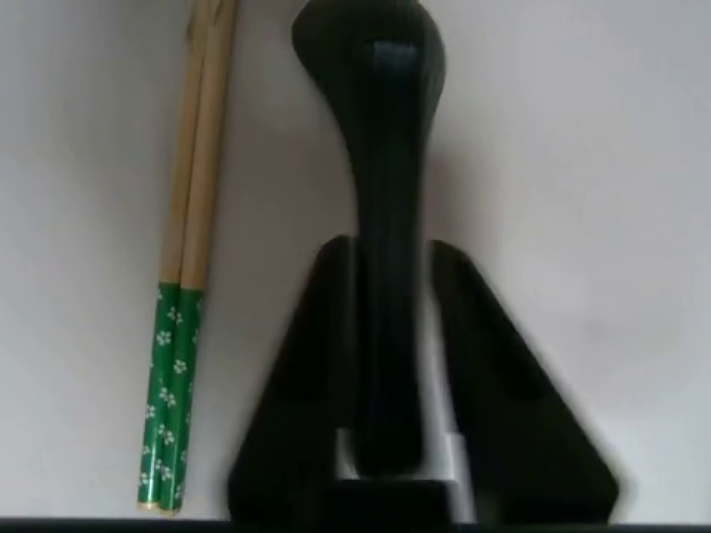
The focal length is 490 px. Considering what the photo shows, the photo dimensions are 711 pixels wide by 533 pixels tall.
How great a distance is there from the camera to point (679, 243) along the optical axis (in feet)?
0.613

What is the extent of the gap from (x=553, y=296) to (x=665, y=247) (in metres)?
0.048

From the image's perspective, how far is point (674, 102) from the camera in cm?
17.9

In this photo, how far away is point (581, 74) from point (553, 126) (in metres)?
0.022

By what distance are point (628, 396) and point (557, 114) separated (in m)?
0.116

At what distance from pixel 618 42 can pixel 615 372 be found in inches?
4.96

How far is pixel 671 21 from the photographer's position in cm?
17.5

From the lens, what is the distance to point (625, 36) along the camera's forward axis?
174 mm

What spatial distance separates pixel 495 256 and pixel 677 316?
8.0 centimetres

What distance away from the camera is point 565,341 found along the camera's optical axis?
0.190 m

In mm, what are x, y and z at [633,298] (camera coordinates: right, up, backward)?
(110, -13, -190)

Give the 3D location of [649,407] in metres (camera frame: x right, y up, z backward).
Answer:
(0.120, -0.058, -0.196)

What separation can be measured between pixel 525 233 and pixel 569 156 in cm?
3.2

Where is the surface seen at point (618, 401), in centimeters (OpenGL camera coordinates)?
(10.6, -5.5, -19.5)

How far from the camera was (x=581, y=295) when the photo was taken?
0.188m

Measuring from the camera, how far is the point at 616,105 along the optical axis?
177mm

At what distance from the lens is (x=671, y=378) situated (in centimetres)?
19.5

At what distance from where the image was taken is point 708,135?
0.180 m
